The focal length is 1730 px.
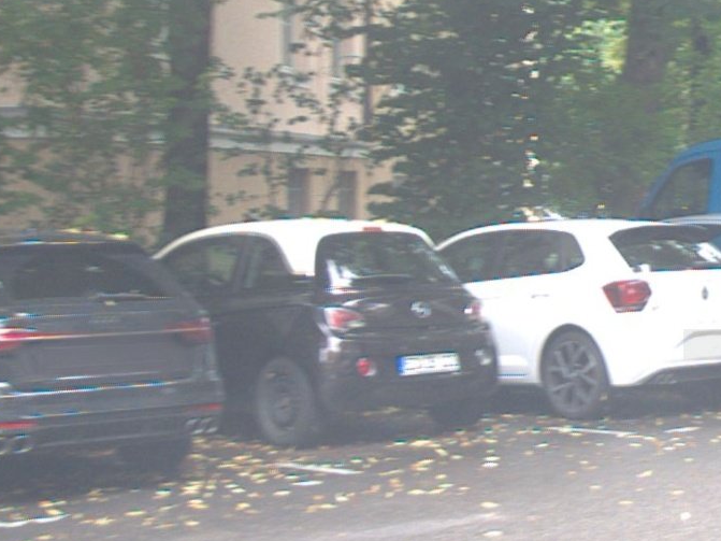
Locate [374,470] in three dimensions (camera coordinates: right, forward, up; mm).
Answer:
(93, 10429, -1121)

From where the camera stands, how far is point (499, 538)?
26.0ft

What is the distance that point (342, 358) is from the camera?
11.4 meters

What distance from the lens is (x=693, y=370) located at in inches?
500

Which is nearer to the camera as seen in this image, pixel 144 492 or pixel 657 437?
pixel 144 492

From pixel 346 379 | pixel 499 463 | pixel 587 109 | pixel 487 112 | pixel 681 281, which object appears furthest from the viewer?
pixel 587 109

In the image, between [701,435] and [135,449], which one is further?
[701,435]

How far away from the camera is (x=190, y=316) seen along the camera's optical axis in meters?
9.99

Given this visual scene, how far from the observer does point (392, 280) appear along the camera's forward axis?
11665 mm

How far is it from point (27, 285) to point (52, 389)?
1.77ft

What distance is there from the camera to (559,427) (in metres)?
12.2

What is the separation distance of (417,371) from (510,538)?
3.67 metres

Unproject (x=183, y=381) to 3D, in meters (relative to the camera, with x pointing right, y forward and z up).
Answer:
(-0.95, 9.82, -0.58)

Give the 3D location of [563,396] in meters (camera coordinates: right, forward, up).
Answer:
(1.51, 12.98, -0.90)

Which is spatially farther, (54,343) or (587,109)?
(587,109)

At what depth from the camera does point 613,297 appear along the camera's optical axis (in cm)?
1257

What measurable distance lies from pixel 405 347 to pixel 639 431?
1835 millimetres

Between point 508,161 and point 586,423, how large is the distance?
237 inches

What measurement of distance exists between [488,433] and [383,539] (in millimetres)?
4118

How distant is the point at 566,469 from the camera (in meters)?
9.97

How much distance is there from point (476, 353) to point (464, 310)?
0.95 ft

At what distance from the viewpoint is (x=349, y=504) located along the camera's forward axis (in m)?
8.98

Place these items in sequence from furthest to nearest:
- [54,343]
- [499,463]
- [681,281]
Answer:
[681,281]
[499,463]
[54,343]
